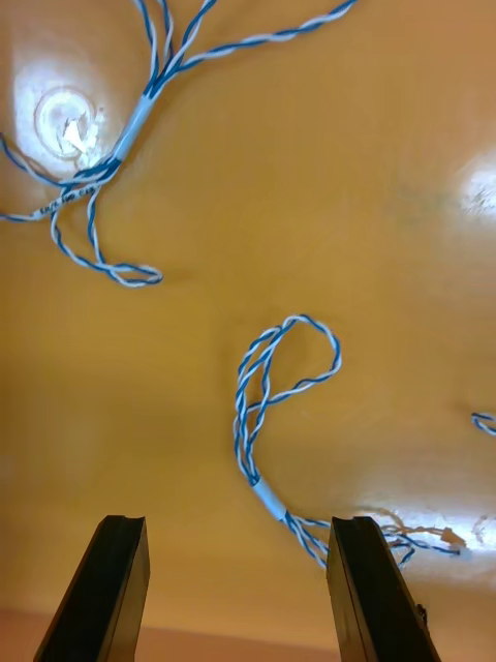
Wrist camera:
Estimate the camera's range to the surface at (215,238). 13.5 cm
Depth to the surface at (188,28), please. 11.6 cm
Looking at this photo, is the surface at (237,543) or the surface at (178,248) farther from where the picture was taken? the surface at (237,543)
From where this photo was taken, how far away is the surface at (67,540)? 17.7 cm
Need the farther of the surface at (209,451) and the surface at (162,619) from the camera. the surface at (162,619)
Based on this photo, what's the distance between the surface at (67,540) and the surface at (178,248)? 13.7 cm
Give me the direct distance from the surface at (162,619) to the surface at (188,28). 23.5 cm
I'm wondering how far the surface at (215,238) is from the surface at (237,543). 12.8 cm
